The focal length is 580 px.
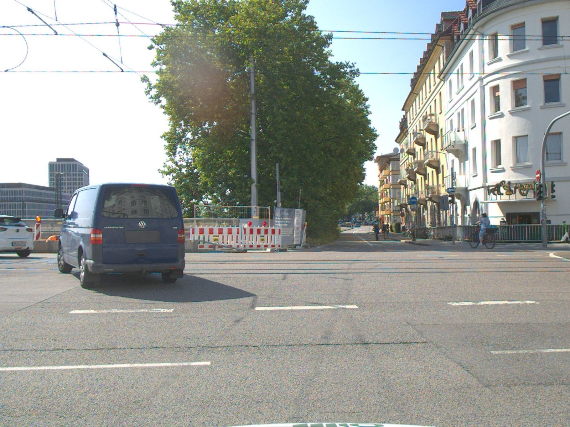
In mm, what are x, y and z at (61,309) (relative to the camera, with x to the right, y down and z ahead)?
(-3434, 1411, 8995)

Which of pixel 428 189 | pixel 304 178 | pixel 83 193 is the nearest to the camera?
pixel 83 193

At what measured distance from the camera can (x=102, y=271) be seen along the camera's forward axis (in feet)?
34.0

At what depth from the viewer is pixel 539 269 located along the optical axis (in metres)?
13.6

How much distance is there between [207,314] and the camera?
8481mm

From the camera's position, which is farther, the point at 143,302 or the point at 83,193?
the point at 83,193

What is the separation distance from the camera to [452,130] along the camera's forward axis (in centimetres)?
5094

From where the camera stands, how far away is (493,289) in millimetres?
10476

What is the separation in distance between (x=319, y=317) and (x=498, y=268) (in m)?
7.22

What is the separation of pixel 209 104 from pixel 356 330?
90.1 feet

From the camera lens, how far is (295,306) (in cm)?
904

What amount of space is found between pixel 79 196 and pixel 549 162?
30415 millimetres

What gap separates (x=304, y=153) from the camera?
33769mm

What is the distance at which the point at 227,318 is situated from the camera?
8.09 meters

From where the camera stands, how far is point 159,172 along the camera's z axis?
39.1m

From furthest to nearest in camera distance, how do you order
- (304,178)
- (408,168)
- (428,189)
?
(408,168) → (428,189) → (304,178)

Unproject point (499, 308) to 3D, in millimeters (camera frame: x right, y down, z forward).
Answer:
(3291, 1390, 8717)

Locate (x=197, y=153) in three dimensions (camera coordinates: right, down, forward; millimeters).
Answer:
(-5428, -3548, 35951)

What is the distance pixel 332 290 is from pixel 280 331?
332 centimetres

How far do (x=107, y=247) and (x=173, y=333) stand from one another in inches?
148

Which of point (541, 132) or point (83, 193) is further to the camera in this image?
point (541, 132)

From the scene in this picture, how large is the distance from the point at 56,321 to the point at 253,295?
334 cm

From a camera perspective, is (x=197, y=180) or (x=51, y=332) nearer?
(x=51, y=332)
